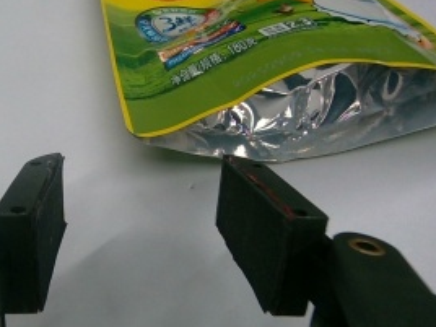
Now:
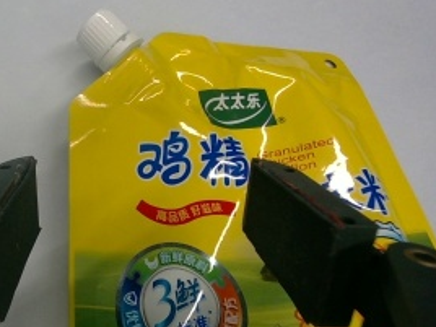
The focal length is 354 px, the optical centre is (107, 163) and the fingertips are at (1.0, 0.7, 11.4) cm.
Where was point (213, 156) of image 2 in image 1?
out of view
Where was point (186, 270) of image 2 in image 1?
[181, 13]
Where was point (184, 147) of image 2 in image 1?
out of view
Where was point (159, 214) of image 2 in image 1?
out of view
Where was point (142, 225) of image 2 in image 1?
[148, 0]
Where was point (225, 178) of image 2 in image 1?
out of view
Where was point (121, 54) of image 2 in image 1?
out of view
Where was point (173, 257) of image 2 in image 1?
[171, 10]
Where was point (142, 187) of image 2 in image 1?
out of view
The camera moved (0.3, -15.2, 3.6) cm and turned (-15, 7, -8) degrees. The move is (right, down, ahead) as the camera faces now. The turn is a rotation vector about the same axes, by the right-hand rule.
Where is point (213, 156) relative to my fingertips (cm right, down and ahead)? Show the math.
Match in image 1: out of view, so can't triangulate
Depth ≈ 14.1 cm
Right of the camera = (x − centre x) × depth ÷ focal length = (213 − 107) × 14.1 ÷ 354 = 4.2 cm
Down from the camera = (y − centre y) × depth ÷ focal length = (156 − 163) × 14.1 ÷ 354 = -0.3 cm
From the fingertips = (right, down, depth) − fingertips = (4.2, -0.3, 14.1) − (1.0, 0.7, 11.4) = (3.2, -1.0, 2.7) cm
Between the fingers? no
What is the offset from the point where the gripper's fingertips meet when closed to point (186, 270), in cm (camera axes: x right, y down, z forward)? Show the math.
Match in image 1: (181, 13)
Lens distortion: small
With the camera's turn undone = (181, 13) rotated by (15, -7, 8) degrees = (175, -96)
Parallax in y = -96 − 270 = -366 px
Pixels from centre = -96 − 163 = -259 px
Depth = (focal length × move down − pixels from centre × move ahead) ÷ parallax = (354 × (-15.2) − (-259) × 3.6) ÷ (-366) = (-5380.8 − (-932.4)) ÷ (-366) = -4448.4 ÷ (-366) = 12.2 cm
Right of the camera = (x − centre x) × depth ÷ focal length = (186 − 107) × 12.2 ÷ 354 = 2.7 cm
Down from the camera = (y − centre y) × depth ÷ focal length = (270 − 163) × 12.2 ÷ 354 = 3.7 cm
From the fingertips = (right, down, depth) − fingertips = (2.7, 3.7, 12.2) − (1.0, 0.7, 11.4) = (1.7, 3.0, 0.8) cm
Between the fingers? no
